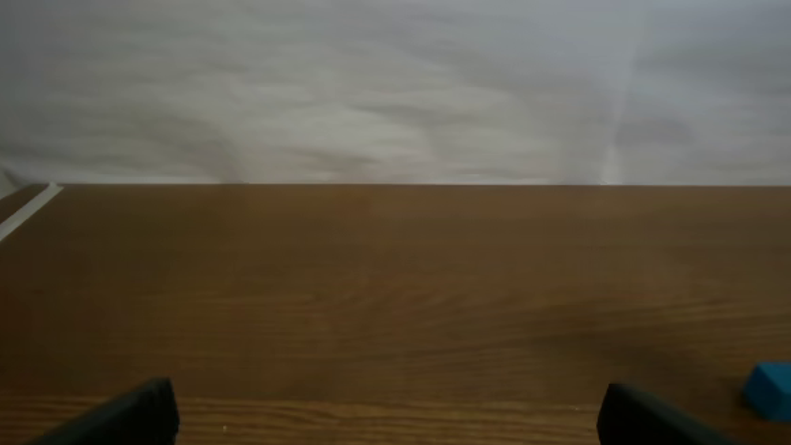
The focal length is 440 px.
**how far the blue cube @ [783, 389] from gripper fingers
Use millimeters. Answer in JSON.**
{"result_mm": 318}

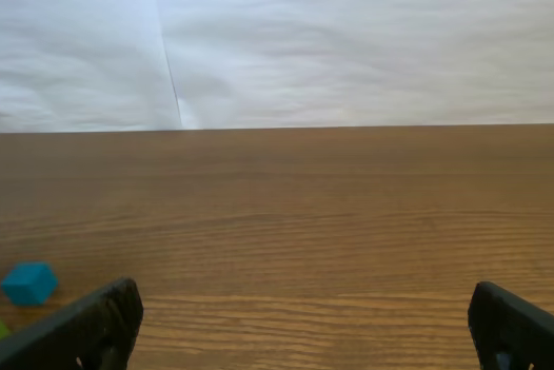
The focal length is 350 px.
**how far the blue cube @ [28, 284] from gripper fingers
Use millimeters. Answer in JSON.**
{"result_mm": 316}

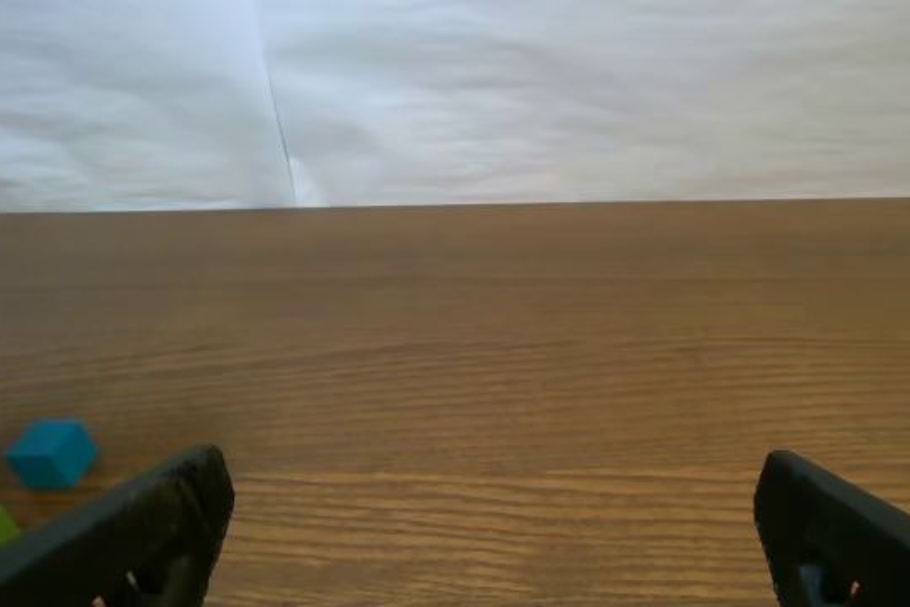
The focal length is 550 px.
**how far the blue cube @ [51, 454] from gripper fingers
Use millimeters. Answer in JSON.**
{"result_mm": 316}

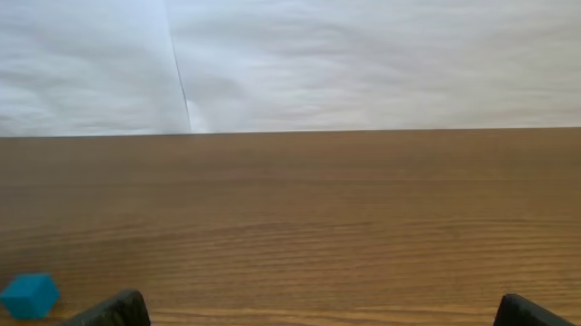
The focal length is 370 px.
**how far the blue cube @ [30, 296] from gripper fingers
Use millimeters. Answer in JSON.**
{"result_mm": 316}

